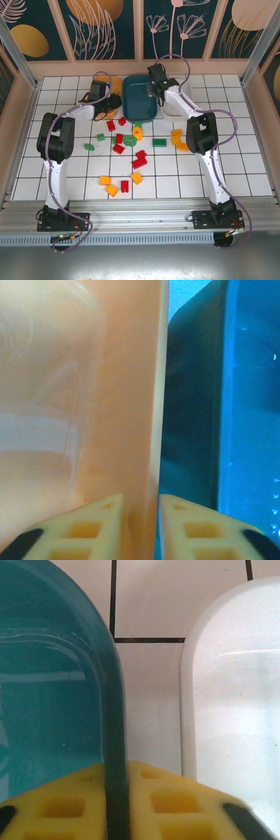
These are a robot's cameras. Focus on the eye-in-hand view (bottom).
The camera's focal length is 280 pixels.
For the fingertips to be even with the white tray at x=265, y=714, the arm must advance 7.4 cm.
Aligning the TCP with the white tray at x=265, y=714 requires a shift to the right.
